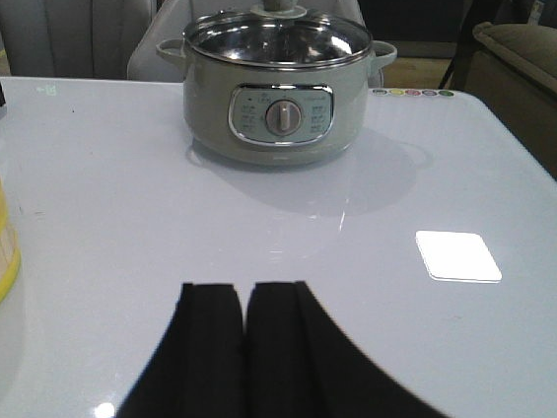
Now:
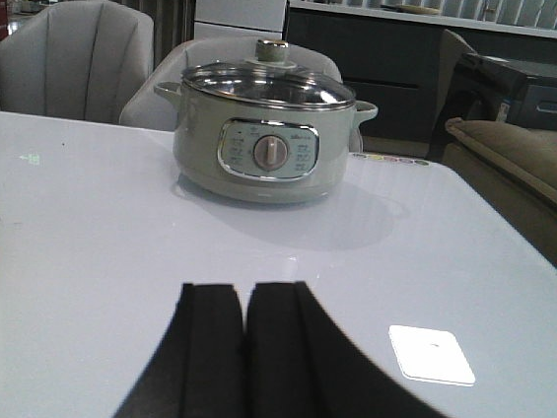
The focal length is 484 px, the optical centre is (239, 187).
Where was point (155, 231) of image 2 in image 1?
[173, 208]
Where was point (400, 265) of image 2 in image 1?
[422, 225]
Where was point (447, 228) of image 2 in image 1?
[471, 174]
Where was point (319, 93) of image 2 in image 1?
[334, 38]
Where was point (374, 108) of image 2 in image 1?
[393, 50]
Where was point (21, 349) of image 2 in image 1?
[57, 355]
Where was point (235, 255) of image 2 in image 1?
[254, 230]
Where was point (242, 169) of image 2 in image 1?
[255, 136]
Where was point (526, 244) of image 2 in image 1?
[555, 187]
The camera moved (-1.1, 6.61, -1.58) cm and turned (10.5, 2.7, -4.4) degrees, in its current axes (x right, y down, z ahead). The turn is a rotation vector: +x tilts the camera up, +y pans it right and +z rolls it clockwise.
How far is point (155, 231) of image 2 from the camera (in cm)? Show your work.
Match in image 1: (173, 208)
Lens distortion: small
With the camera's turn undone = (173, 208) rotated by (-10.5, -2.7, 4.4) degrees = (143, 293)
Disparity in y = 293 - 231 = 62 px
Pixels from centre = 293 - 187 = 106 px
Depth = (focal length · move down - pixels from centre · move ahead) / disparity = (484 · 6.61 - 106 · (-1.58)) / 62 = (3199.24 - (-167.48)) / 62 = 3366.72 / 62 = 54.3 cm
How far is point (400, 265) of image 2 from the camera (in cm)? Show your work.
Match in image 1: (422, 225)
Lens distortion: small
With the camera's turn undone = (422, 225) rotated by (-10.5, -2.7, 4.4) degrees = (395, 329)
Disparity in y = 329 - 265 = 64 px
Pixels from centre = 329 - 187 = 142 px
Depth = (focal length · move down - pixels from centre · move ahead) / disparity = (484 · 6.61 - 142 · (-1.58)) / 64 = (3199.24 - (-224.36)) / 64 = 3423.6 / 64 = 53.5 cm
